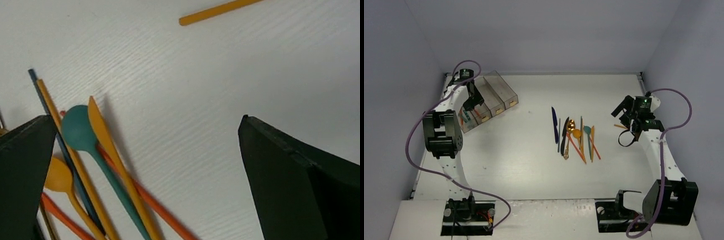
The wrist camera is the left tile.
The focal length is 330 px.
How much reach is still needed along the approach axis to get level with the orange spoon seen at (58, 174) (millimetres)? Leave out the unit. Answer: 60
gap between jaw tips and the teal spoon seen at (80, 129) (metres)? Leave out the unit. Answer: 0.181
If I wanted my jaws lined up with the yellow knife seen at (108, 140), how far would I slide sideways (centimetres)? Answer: left: 3.4
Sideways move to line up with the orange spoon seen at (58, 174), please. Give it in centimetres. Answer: left: 8.7
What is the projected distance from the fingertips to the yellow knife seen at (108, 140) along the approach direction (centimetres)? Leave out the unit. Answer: 7.5
